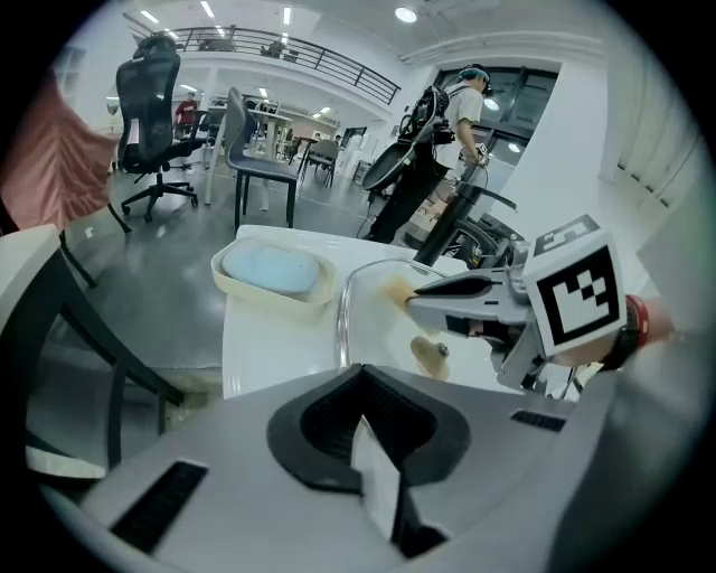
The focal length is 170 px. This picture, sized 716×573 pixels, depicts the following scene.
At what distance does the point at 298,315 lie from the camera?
0.459 feet

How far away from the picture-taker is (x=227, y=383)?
0.267 ft

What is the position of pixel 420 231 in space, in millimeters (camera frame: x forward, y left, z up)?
(1824, -723, 632)

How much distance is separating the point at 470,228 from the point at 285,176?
932 millimetres

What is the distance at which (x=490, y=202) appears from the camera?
202.0cm

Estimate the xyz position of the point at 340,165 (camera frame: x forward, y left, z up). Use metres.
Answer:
(4.504, 0.505, 3.705)

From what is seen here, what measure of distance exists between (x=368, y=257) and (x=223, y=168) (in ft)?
8.910

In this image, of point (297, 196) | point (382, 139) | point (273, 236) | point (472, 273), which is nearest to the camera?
point (472, 273)

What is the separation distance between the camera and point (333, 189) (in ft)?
8.589

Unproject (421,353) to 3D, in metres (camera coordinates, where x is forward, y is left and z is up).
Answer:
(0.216, -0.088, -0.093)

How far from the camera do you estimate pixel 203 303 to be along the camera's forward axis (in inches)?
21.75

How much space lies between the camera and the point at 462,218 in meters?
0.237

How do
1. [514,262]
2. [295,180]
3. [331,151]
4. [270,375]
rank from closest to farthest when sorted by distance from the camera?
[270,375]
[514,262]
[295,180]
[331,151]

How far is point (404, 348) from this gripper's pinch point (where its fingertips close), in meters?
0.122

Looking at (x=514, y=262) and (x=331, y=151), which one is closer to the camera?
(x=514, y=262)

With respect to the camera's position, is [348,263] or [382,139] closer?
[348,263]

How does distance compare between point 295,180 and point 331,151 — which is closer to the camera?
point 295,180

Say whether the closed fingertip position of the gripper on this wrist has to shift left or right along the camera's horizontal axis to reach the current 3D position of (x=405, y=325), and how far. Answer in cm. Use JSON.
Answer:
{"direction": "right", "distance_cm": 6.3}

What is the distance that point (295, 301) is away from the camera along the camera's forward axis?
0.123m

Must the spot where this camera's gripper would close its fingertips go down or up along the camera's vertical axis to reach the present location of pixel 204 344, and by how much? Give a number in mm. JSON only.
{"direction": "down", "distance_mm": 158}

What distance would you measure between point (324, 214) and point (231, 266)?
1768 millimetres

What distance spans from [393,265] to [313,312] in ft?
0.578

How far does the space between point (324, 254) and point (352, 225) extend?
1.677m

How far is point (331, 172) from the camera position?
2.578 m

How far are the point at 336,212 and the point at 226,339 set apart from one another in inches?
78.89

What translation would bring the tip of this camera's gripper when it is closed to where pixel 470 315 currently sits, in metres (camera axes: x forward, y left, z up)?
(0.013, -0.085, 0.029)

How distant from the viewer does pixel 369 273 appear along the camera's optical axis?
23.4 cm
